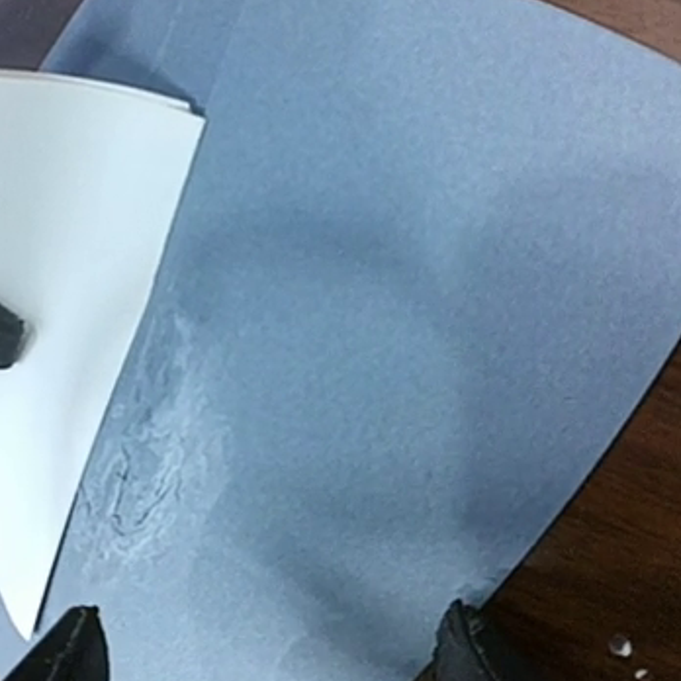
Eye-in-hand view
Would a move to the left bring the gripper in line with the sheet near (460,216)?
no
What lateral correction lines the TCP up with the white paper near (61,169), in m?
left: 0.040 metres
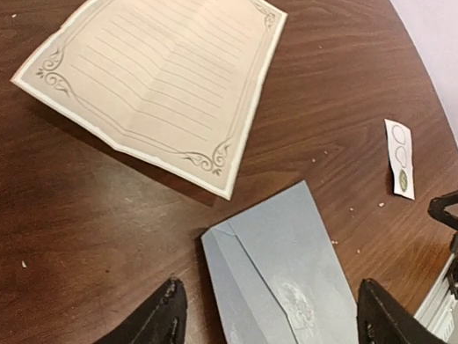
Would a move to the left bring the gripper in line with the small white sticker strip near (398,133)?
no
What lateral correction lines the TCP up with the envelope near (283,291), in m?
right: 0.011 metres
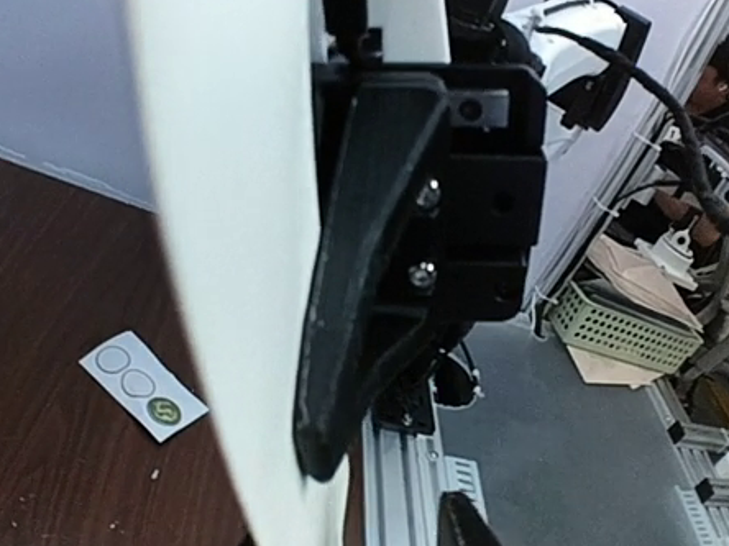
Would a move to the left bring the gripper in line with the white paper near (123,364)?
yes
